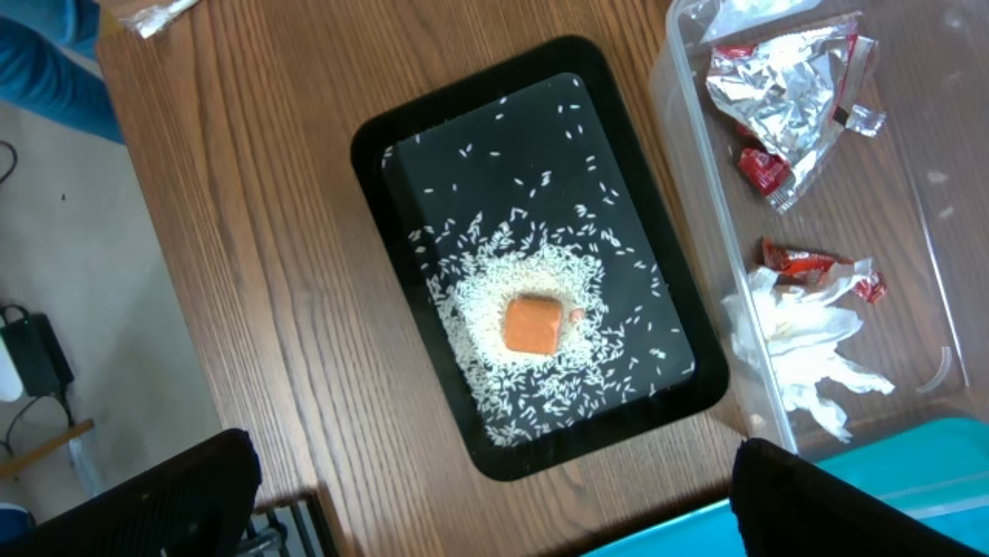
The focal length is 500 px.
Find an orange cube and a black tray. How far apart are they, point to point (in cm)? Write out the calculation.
Orange cube: pixel (533, 316), depth ≈ 35.5 cm
Black tray: pixel (567, 54), depth ≈ 36.6 cm
Offset in the image plane ≈ 19.2 cm
Depth offset = 36.6 - 35.5 = 1.1 cm
Straight-line distance = √(offset in the image plane² + depth offset²) = √(19.2² + 1.1²) = 19.2 cm
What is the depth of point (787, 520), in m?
0.079
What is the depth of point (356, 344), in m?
0.394
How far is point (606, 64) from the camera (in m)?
0.355
